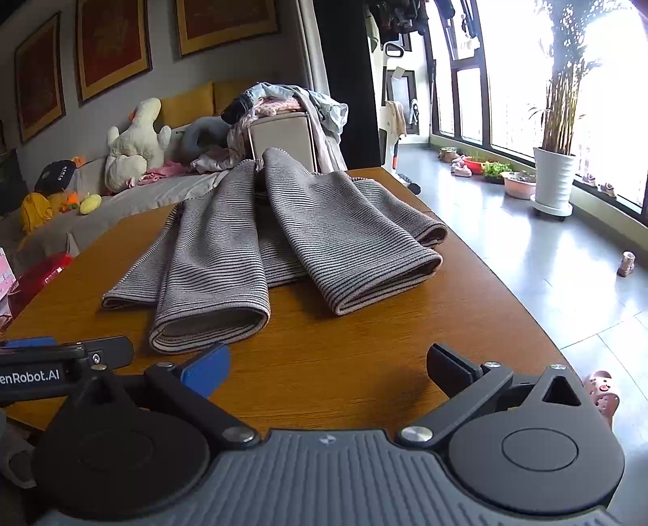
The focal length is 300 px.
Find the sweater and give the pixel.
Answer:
(259, 243)

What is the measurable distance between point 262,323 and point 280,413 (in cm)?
6.5

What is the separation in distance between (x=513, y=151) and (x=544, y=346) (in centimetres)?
290.7

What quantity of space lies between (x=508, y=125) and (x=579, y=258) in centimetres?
179.3

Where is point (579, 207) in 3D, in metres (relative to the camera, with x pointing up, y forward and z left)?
(0.461, 1.491, -1.736)

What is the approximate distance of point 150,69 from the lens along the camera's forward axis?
1456 millimetres

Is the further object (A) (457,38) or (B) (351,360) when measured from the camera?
(A) (457,38)

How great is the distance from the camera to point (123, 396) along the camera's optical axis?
61mm

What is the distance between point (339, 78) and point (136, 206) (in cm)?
121.8

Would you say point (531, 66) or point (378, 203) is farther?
point (531, 66)

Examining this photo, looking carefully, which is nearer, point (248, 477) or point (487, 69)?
point (248, 477)

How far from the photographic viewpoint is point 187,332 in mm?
185

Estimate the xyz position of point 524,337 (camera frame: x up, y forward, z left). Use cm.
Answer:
(-3.9, 15.6, -12.3)

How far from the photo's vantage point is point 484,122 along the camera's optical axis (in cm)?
255.0

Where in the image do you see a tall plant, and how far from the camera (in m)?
(554,177), 1.373 m

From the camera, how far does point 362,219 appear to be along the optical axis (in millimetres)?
297

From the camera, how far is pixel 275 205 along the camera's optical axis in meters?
0.317

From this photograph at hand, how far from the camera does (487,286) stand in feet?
0.677

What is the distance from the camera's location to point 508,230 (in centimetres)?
147.4
